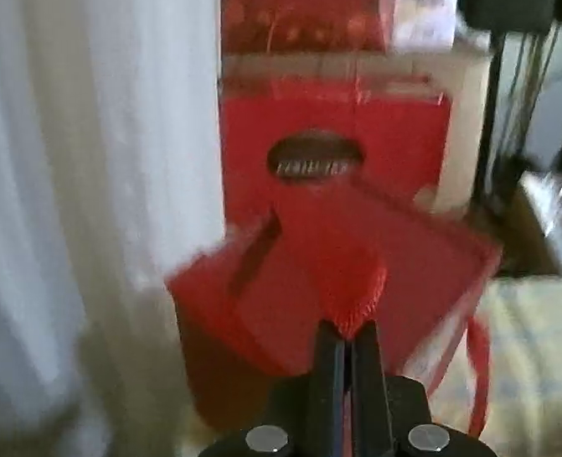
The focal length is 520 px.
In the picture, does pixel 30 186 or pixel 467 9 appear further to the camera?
pixel 467 9

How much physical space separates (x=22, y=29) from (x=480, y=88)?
612 millimetres

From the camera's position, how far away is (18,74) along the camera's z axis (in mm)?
244

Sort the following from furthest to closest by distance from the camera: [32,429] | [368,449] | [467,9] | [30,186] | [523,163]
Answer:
[523,163], [467,9], [32,429], [30,186], [368,449]

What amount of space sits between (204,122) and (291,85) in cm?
17.2

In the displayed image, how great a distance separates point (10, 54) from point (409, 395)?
25.3 cm

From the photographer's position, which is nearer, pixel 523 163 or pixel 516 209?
pixel 516 209

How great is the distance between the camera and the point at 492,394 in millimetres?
294

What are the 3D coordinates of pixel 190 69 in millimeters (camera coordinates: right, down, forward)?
(-80, -135, 425)

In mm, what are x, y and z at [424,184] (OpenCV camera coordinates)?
(186, -57, 653)

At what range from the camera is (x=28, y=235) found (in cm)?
29.0

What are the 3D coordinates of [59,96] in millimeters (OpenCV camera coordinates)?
(-123, -70, 258)

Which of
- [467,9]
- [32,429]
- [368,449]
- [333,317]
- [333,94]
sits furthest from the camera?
[467,9]

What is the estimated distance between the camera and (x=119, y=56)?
9.99 inches

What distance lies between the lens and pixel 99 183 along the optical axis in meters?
0.291

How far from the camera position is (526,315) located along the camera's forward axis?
35.1cm

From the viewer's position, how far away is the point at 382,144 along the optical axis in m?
0.618

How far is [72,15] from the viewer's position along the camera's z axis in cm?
23.6

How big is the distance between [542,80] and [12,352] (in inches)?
45.17

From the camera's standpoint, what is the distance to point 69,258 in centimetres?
32.0

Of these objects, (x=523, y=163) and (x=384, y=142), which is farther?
(x=523, y=163)

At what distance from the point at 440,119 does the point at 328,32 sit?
17.8 centimetres

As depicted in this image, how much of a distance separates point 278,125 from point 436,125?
7.66 inches
